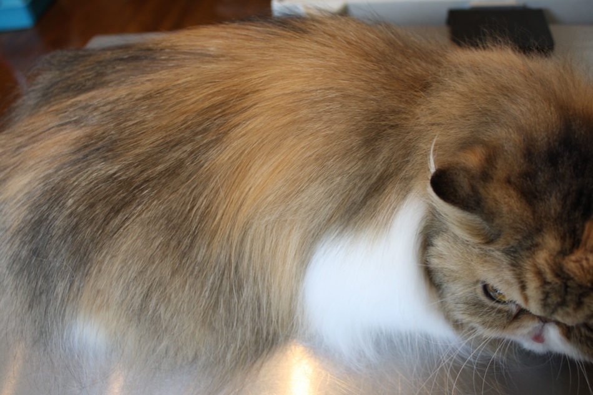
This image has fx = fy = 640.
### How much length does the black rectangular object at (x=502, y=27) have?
about 8.5 centimetres

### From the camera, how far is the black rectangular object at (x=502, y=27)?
about 51.8 centimetres

